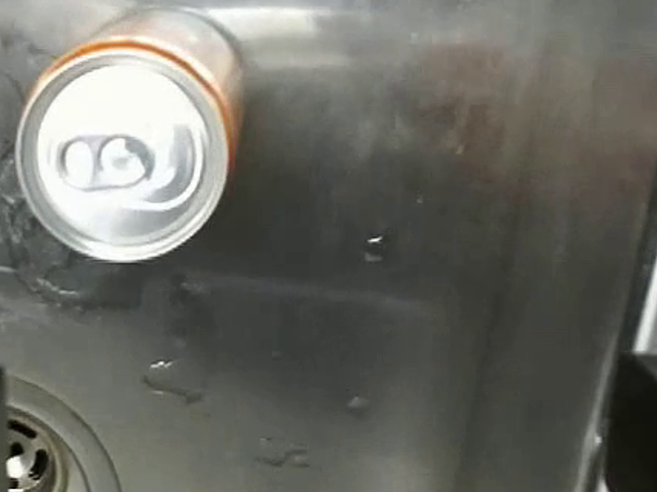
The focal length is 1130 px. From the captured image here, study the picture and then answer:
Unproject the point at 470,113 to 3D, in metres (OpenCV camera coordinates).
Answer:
(0.044, -0.043, 0.385)

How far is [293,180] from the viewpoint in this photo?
1.279 feet

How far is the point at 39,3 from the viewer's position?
0.368 m

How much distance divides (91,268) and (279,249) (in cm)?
6.7

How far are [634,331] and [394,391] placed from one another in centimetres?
13.7

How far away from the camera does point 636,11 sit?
0.298 m

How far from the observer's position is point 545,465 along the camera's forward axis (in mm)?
330

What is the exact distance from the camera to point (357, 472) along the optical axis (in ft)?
1.351

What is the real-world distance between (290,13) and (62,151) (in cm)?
11.5

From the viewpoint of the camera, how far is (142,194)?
0.293 meters

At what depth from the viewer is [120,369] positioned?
404 millimetres

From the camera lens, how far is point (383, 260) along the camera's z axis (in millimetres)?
396

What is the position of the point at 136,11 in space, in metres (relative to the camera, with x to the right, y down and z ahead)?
(-0.064, -0.078, 0.372)

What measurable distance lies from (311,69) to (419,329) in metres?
0.096

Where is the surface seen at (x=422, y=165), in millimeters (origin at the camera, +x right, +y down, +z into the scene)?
(29, -26, 389)

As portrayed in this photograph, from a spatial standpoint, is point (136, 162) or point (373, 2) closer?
point (136, 162)

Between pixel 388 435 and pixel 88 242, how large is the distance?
15.6 cm

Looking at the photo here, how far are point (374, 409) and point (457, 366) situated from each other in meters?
0.032

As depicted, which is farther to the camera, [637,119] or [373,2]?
[373,2]

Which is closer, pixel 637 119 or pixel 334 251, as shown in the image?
pixel 637 119

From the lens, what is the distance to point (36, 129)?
0.944 feet
